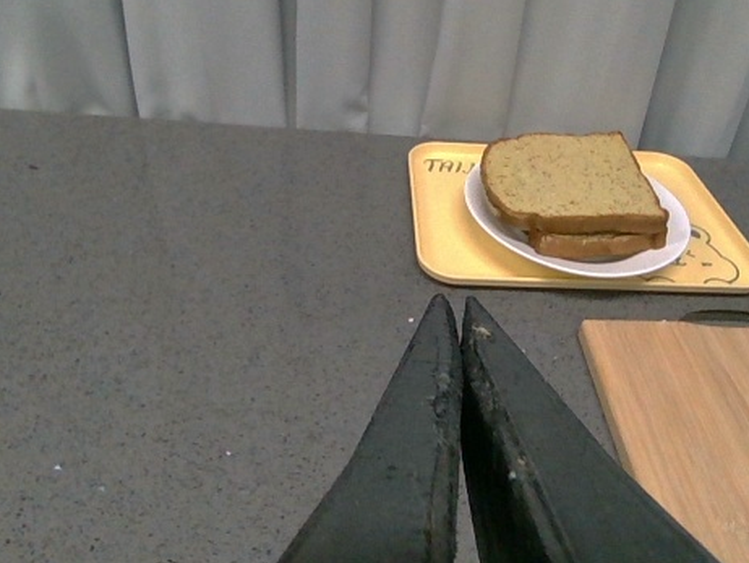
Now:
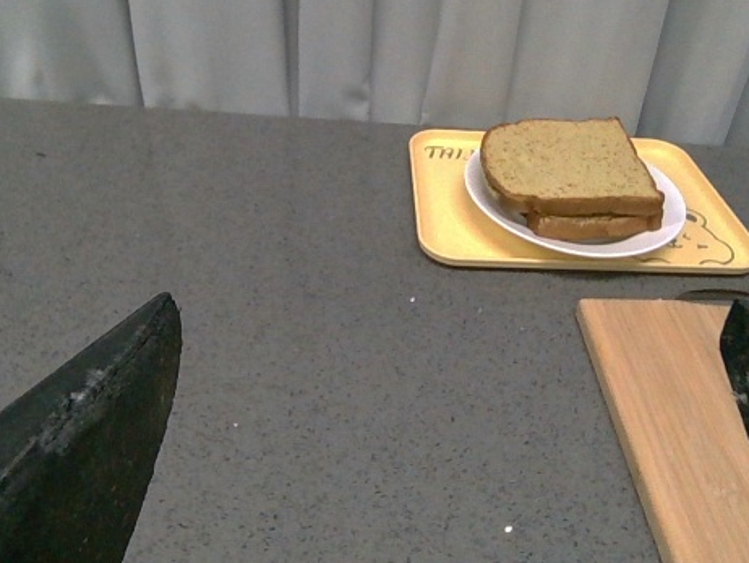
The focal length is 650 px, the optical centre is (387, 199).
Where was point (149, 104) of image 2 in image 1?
[145, 115]
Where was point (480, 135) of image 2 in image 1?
[481, 148]
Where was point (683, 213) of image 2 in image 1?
[687, 230]
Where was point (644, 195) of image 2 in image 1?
[648, 213]
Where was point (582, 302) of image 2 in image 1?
[585, 323]
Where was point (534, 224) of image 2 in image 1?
[535, 242]
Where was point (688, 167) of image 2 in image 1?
[691, 182]
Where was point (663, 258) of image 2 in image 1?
[668, 277]
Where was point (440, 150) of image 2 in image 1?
[439, 163]
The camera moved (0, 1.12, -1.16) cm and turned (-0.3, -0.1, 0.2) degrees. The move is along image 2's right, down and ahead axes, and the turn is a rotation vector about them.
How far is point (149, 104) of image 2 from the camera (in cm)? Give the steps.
Same point in image 1: (145, 115)
Lens distortion: small
Corrected for the turn = (145, 115) rotated by (0.3, 0.1, -0.2) degrees = (146, 112)
Parallax in y = 112 - 104 = 8 px, too small to triangulate
Depth by eye ≈ 76.5 cm
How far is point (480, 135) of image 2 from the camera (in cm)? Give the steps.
Same point in image 1: (481, 148)
Lens distortion: small
Corrected for the turn = (481, 148) rotated by (0.3, 0.1, -0.2) degrees = (482, 144)
Parallax in y = 144 - 135 = 9 px, too small to triangulate
Depth by eye ≈ 72.8 cm
